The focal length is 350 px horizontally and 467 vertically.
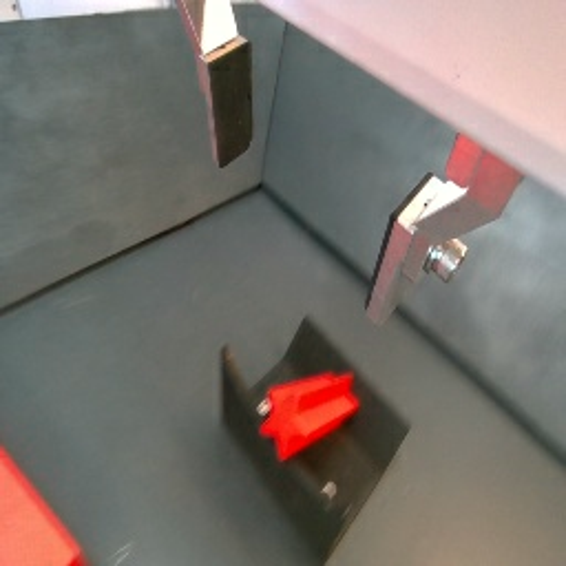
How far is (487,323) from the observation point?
36.2 cm

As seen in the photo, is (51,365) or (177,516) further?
(51,365)

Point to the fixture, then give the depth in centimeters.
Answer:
[372, 460], 29.2 centimeters

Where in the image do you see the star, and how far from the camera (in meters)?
[310, 410], 0.246 meters

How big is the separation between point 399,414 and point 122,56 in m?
0.43

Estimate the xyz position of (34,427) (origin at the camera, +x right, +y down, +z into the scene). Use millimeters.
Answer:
(-202, 89, 286)

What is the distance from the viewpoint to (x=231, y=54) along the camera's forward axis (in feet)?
0.40

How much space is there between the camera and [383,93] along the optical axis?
1.511 feet

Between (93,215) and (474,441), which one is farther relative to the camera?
(93,215)

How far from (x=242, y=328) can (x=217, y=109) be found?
254 mm

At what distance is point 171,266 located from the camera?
41.4cm

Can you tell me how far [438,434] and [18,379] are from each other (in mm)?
387

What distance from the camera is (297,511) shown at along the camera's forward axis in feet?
0.82

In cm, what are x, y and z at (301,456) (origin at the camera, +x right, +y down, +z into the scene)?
(2.1, 10.7, 28.9)

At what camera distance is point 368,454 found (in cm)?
29.4

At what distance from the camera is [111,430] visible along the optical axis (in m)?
0.29

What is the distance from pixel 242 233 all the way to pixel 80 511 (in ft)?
0.97

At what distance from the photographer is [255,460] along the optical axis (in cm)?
27.8

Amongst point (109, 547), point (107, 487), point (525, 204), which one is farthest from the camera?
point (525, 204)
